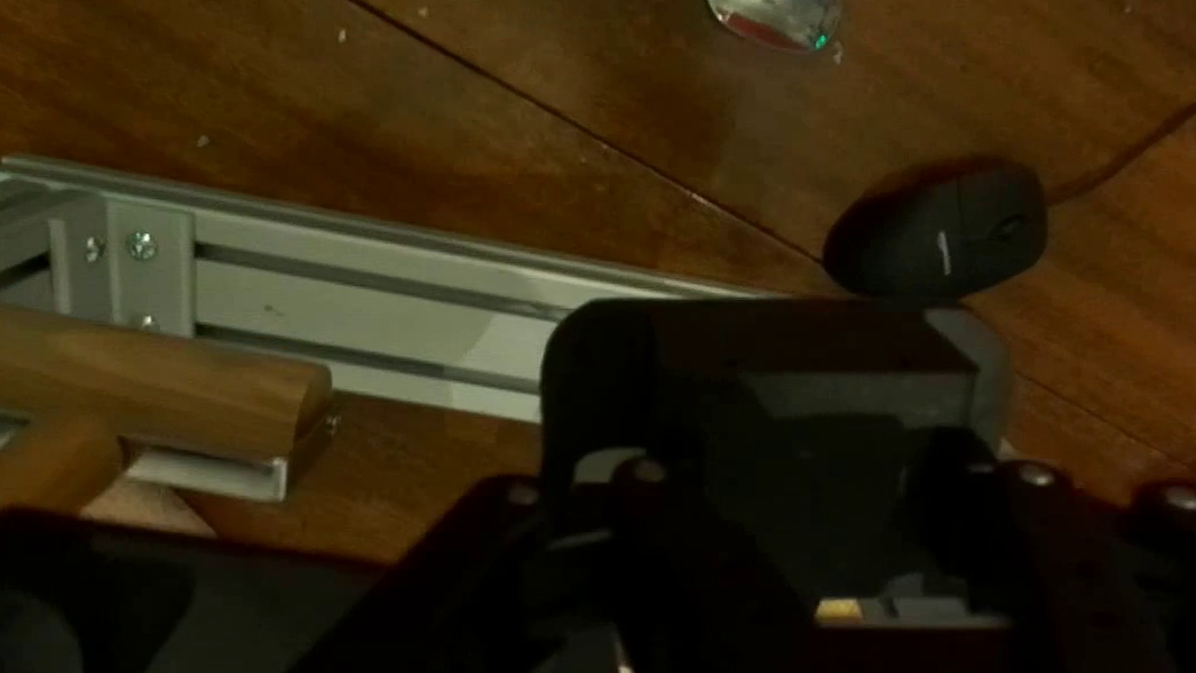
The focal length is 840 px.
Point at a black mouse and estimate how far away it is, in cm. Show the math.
Position in the image: (929, 240)
Edge pixels: (823, 258), (1045, 213)
Span in pixels = √((1045 - 823)² + (258 - 213)²) = 227 px
Physical span ≈ 10.8 cm
Distance = focal length × physical span / span in pixels = 840 × 10.8 / 227 = 40.0 cm
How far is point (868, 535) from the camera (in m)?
0.150
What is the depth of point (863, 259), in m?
0.421
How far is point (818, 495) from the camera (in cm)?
14.7
